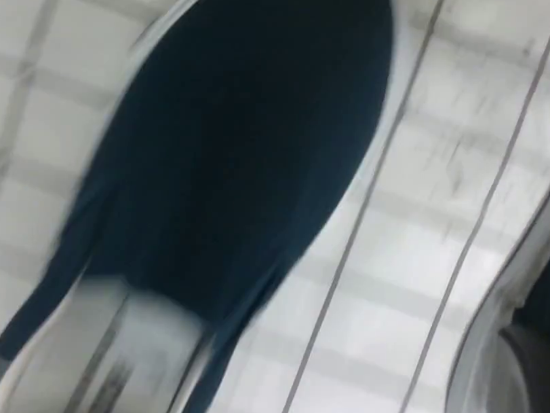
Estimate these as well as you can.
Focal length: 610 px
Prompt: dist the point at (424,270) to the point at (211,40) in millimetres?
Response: About 127 millimeters

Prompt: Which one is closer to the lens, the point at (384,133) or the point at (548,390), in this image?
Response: The point at (548,390)

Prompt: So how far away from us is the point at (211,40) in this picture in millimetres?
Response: About 234 millimeters

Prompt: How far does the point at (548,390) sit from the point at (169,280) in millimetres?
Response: About 170 millimeters

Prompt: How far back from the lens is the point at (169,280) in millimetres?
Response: About 234 millimeters

